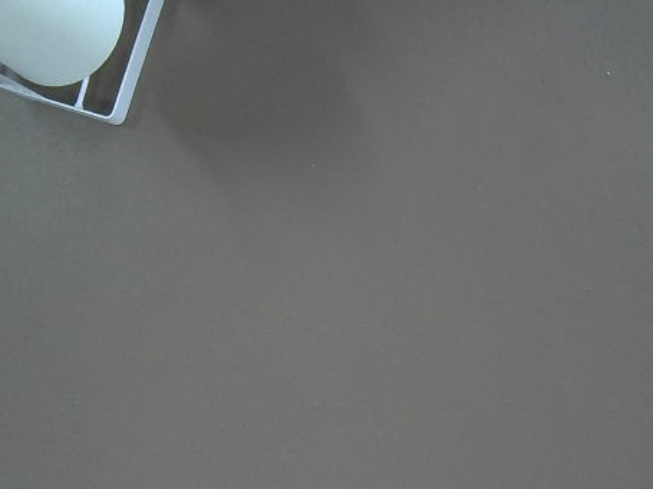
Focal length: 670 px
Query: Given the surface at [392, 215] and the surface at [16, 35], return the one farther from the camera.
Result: That would be the surface at [392, 215].
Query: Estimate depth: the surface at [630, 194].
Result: 370 millimeters or so.
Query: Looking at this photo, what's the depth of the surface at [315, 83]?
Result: I'd say 411 millimeters.
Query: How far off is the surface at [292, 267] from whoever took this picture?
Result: Depth: 401 millimeters.
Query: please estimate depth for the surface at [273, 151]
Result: I'd estimate 411 millimeters.
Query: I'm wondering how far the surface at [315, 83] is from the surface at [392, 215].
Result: 94 millimeters or so.
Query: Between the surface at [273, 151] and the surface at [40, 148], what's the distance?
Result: Straight line: 155 millimeters.
